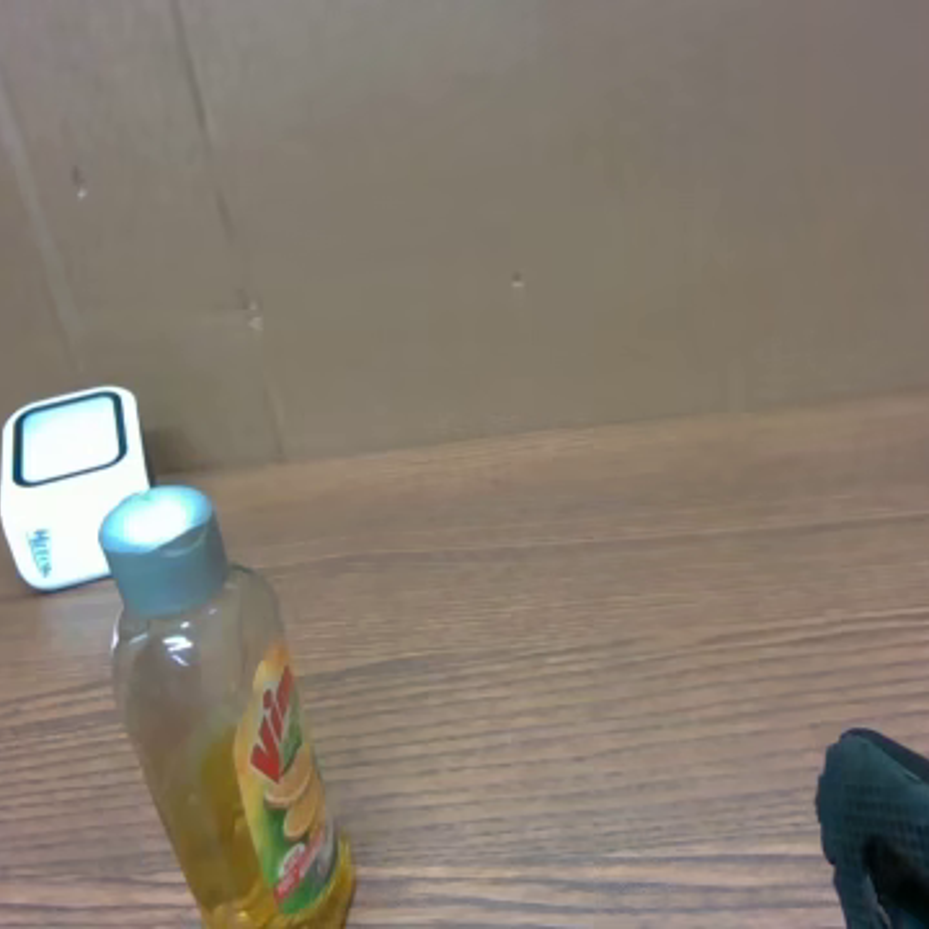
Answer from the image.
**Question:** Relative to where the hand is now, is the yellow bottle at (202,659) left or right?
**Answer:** left

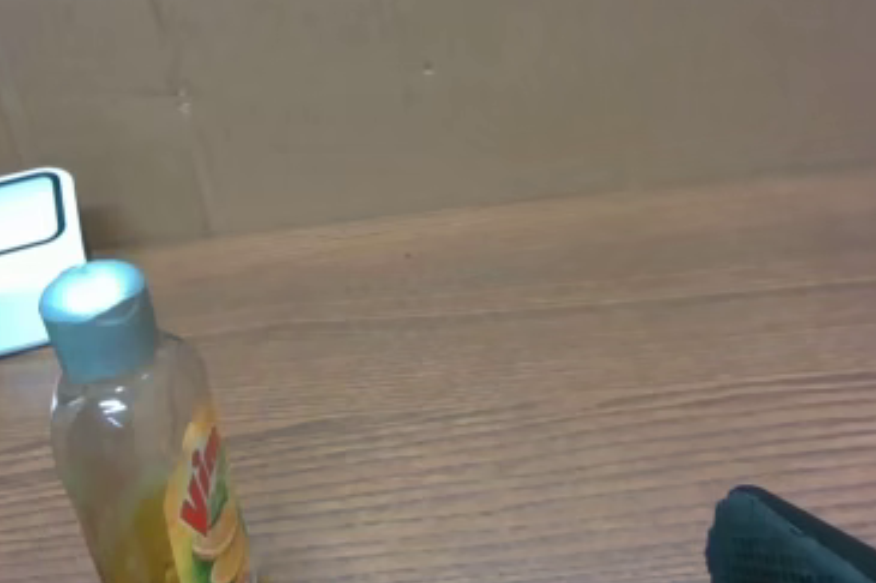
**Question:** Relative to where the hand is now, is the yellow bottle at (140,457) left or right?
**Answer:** left

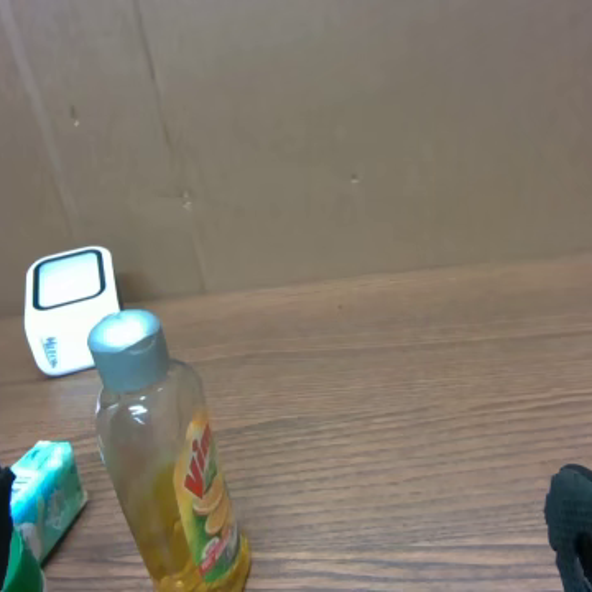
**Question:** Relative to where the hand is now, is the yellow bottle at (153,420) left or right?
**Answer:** left

